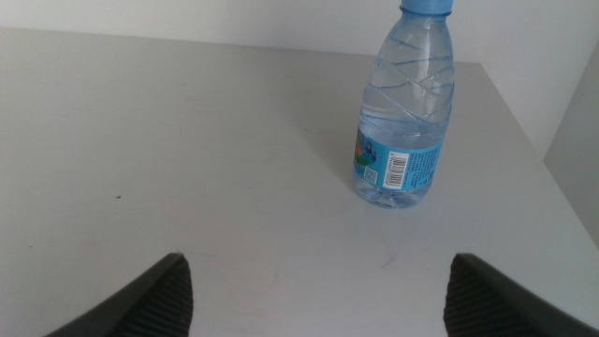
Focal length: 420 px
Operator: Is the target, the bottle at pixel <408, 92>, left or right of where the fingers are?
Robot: Right, no doubt.
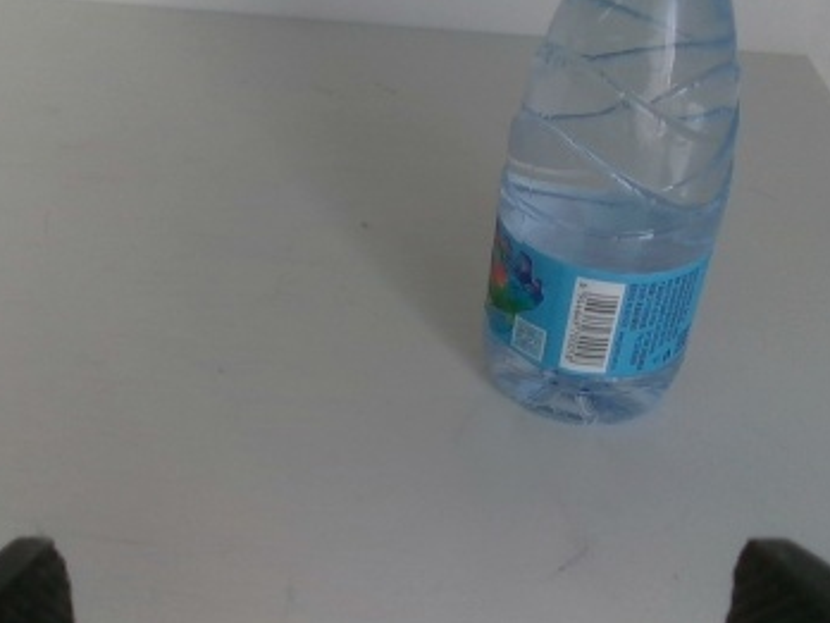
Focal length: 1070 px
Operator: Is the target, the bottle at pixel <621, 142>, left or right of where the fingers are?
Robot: Right, no doubt.
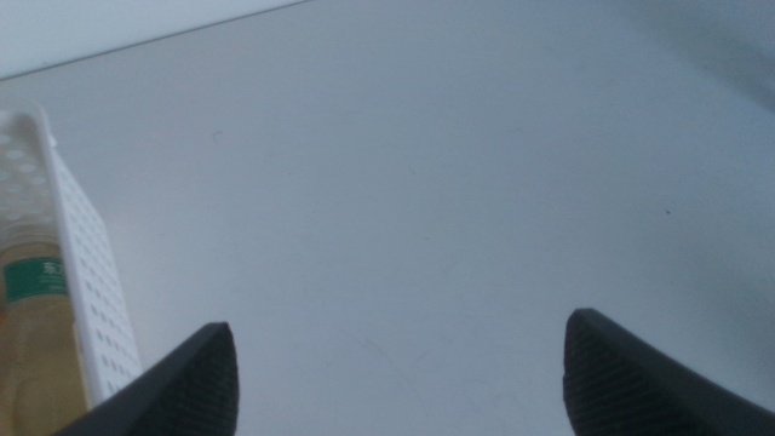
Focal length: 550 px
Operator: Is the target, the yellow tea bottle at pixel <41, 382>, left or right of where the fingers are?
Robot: Left, no doubt.
